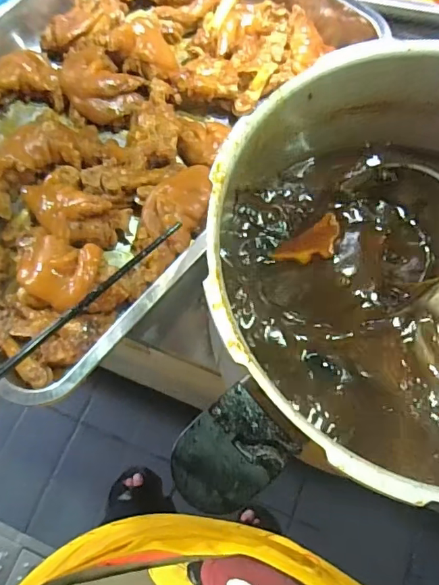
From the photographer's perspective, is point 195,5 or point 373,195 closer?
point 373,195

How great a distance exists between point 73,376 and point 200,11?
19.05 inches

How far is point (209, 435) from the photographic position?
0.293m

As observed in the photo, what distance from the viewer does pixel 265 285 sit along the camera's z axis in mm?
446

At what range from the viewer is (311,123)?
43.2 centimetres

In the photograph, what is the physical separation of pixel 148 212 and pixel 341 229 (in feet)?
0.678

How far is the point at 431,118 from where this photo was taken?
445 millimetres

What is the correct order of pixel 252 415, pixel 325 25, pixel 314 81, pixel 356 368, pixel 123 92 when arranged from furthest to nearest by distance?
pixel 325 25 → pixel 123 92 → pixel 356 368 → pixel 314 81 → pixel 252 415

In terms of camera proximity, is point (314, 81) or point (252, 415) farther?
point (314, 81)

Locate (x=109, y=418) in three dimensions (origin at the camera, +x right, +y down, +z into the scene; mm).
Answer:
(-297, 335, 1210)

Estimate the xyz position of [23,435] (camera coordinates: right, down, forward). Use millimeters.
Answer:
(-516, 375, 1179)

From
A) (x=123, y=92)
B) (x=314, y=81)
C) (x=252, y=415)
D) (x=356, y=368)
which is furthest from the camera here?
(x=123, y=92)

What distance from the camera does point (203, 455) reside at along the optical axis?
28.8 centimetres

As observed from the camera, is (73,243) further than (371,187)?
Yes

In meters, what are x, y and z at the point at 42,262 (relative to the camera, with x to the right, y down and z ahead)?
(-0.186, -0.031, 0.478)

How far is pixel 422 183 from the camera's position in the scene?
43.7cm

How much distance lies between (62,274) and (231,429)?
26.3cm

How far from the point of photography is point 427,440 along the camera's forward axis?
399 mm

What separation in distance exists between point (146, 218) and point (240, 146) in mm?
198

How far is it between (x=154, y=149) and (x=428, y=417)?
38.8 centimetres

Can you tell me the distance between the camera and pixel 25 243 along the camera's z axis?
0.504 meters

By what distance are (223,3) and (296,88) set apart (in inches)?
12.66

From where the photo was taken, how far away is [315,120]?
16.86 inches
